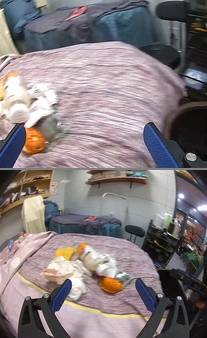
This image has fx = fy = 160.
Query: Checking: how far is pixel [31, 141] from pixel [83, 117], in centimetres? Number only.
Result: 10.3
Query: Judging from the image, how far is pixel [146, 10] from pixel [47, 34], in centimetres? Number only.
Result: 77.3
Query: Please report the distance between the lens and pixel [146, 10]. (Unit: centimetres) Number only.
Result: 99.2
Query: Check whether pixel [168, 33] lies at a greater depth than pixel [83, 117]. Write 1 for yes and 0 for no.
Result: 1
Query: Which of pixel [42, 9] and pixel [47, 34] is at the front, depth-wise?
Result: pixel [47, 34]
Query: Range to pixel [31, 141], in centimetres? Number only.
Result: 24.2
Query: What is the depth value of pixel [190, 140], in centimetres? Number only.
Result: 32.1
